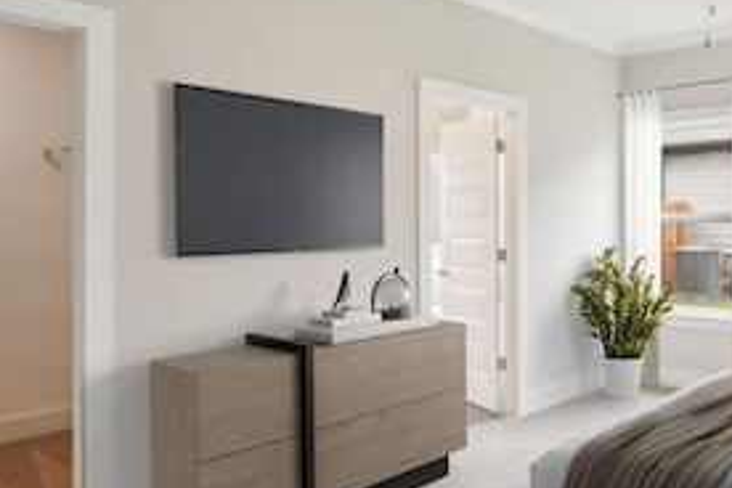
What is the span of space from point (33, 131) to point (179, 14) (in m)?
2.08

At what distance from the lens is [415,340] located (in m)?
3.50

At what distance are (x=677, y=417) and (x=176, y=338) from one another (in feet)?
6.91

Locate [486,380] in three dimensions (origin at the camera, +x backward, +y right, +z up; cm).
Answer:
(-494, 89, -97)

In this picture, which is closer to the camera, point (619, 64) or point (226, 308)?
point (226, 308)

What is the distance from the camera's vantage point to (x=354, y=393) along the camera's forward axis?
10.7ft

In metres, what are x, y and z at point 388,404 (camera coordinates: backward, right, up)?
(-3.40, 0.14, -0.76)

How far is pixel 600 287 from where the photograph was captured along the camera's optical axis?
5105 mm

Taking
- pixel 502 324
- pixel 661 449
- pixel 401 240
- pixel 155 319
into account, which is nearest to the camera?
pixel 661 449

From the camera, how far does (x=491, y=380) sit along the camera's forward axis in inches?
192

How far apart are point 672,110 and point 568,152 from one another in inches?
39.9

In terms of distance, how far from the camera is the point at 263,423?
9.87ft

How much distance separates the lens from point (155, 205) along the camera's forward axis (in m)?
3.22

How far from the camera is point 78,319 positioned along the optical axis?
3095 mm

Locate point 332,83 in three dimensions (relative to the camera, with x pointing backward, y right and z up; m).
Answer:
(-3.72, -0.12, 0.82)

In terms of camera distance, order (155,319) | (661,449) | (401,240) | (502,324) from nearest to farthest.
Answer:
(661,449) < (155,319) < (401,240) < (502,324)

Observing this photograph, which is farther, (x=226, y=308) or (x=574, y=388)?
(x=574, y=388)

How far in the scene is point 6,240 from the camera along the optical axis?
491cm

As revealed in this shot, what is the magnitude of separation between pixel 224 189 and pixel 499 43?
217cm

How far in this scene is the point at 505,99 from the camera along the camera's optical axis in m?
4.51

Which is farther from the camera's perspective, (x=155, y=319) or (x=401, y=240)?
(x=401, y=240)

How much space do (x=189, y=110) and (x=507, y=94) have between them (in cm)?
215

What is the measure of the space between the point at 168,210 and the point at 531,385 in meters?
2.75
